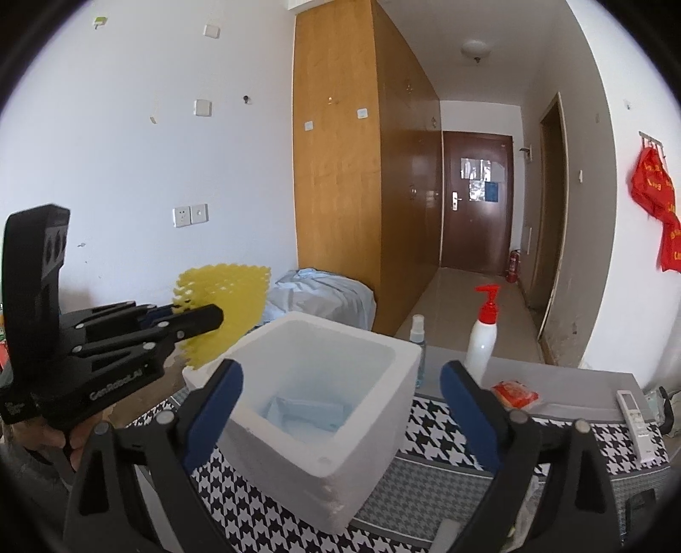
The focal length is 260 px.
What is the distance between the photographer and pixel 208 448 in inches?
2.80

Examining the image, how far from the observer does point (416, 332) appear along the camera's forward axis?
15.43 inches

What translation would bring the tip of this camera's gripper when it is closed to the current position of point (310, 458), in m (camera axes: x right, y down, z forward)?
(-0.020, 0.068, 0.007)

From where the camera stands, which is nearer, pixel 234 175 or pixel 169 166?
pixel 169 166

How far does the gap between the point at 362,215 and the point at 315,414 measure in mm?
1247

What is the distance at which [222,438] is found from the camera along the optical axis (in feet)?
0.681

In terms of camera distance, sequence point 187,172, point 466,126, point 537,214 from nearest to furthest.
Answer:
point 187,172, point 537,214, point 466,126

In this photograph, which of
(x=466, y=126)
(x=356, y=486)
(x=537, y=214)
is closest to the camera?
(x=356, y=486)

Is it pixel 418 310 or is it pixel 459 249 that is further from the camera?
pixel 459 249

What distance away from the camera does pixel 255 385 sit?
0.908 ft

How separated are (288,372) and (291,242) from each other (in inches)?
55.37

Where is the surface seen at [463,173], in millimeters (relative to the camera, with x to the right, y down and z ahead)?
(1703, -1613, 3082)

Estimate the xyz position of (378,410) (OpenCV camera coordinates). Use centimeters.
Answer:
(2.7, 8.8, 17.6)

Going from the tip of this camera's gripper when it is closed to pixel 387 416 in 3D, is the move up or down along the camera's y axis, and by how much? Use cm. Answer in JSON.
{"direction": "down", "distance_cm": 6.7}

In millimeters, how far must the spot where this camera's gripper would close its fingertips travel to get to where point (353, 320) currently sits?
1242

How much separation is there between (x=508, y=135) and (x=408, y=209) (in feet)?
8.043

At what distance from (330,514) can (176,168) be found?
121.9cm

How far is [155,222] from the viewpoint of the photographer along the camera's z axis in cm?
84.4

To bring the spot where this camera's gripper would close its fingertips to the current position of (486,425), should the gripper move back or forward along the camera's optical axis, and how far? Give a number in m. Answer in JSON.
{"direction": "back", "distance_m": 0.062}

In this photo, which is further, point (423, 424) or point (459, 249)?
point (459, 249)

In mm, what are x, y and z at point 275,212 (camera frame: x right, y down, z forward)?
(-386, -458, 1459)

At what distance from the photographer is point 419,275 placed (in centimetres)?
247.0

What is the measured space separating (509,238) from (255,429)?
385.0 centimetres

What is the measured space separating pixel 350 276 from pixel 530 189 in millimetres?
2587

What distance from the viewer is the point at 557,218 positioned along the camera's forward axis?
179.1 cm

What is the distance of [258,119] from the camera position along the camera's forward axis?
116.9 cm

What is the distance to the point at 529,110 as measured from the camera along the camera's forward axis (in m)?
1.895
